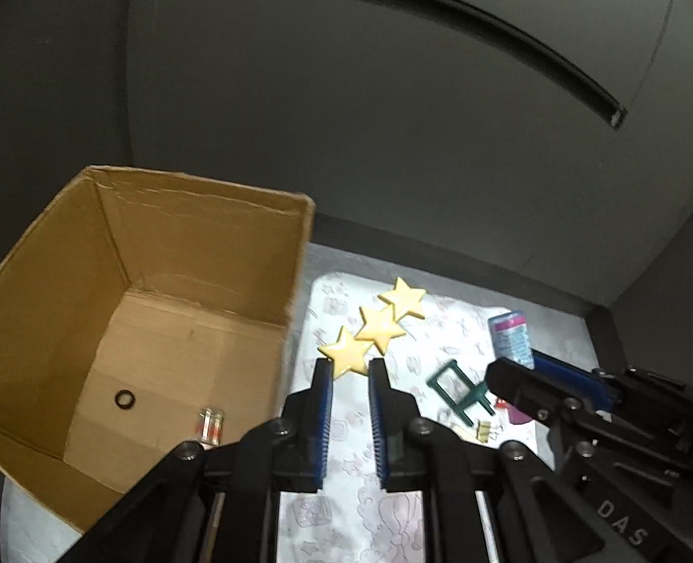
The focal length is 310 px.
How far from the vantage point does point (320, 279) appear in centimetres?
47.3

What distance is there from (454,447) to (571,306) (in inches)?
27.34

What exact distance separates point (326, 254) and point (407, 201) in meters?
0.173

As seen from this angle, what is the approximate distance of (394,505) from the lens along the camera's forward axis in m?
0.279

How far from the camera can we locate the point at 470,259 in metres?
0.517

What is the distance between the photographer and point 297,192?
40.5 cm

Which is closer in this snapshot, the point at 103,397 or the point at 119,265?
the point at 103,397

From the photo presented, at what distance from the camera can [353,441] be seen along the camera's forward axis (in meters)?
0.323

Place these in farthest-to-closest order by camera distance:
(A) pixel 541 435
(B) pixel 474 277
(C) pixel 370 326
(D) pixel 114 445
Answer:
(B) pixel 474 277 → (A) pixel 541 435 → (D) pixel 114 445 → (C) pixel 370 326

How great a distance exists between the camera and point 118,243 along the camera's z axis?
0.287m

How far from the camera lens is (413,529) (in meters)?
0.260

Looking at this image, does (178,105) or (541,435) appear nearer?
(178,105)

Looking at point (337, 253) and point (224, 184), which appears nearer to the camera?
point (224, 184)

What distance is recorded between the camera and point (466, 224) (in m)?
0.411

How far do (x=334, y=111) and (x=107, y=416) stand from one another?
0.435 m

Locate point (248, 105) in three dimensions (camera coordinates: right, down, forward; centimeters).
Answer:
(-11.4, -20.8, 30.5)

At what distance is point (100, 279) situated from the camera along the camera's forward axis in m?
0.272

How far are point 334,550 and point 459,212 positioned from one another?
1.474 feet

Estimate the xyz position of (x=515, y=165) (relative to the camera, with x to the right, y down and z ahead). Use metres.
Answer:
(0.212, -0.148, 0.324)

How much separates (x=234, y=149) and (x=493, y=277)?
0.492 m

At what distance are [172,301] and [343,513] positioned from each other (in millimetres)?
330

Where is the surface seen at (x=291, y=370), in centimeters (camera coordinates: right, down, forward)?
(-6.7, 11.0, 36.4)

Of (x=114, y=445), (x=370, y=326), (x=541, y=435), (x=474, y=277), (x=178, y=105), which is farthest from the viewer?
(x=474, y=277)
